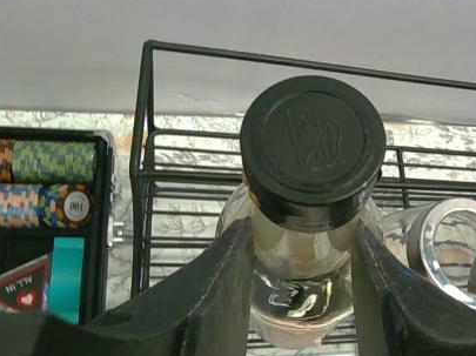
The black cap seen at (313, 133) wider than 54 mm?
No
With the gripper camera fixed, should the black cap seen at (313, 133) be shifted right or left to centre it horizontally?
left
